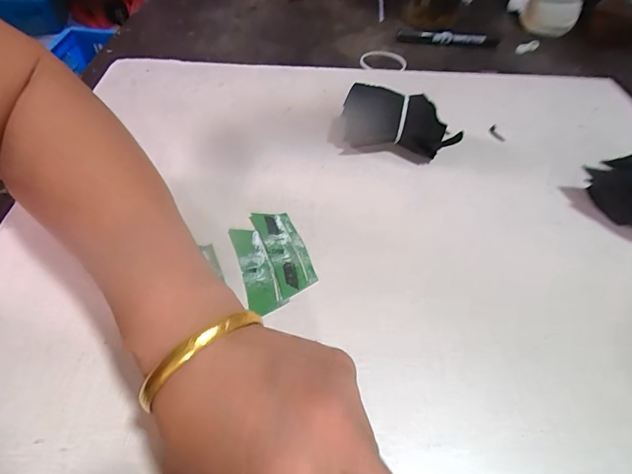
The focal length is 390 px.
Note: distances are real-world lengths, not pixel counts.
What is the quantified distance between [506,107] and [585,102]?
92mm

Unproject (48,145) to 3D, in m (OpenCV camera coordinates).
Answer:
(-0.141, -0.048, 0.208)

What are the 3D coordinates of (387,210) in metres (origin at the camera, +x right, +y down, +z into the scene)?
(0.057, -0.021, 0.316)

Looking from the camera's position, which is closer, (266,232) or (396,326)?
(396,326)

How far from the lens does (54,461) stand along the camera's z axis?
0.633ft

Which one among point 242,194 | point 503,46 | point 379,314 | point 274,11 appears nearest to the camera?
point 379,314

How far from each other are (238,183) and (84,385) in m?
0.185

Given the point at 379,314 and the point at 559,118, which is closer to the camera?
the point at 379,314

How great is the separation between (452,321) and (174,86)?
36.5 centimetres

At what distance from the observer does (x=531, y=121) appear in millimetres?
402

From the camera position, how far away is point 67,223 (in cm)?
20.7

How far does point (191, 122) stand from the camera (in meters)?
0.389

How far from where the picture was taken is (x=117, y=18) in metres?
2.001

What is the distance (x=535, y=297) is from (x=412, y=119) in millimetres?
173

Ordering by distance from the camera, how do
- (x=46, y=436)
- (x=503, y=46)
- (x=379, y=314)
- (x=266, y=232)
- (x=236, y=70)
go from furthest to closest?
(x=503, y=46) → (x=236, y=70) → (x=266, y=232) → (x=379, y=314) → (x=46, y=436)

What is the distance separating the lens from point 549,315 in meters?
0.261

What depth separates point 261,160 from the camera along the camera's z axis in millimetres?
355

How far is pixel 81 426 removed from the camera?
20.3 cm

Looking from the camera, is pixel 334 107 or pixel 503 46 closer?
pixel 334 107

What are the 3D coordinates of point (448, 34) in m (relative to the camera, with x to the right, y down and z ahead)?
(0.170, -0.258, 0.503)

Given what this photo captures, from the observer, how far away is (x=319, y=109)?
0.406 meters

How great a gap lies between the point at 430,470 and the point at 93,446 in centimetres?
17.0

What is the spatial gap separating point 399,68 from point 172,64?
262 millimetres
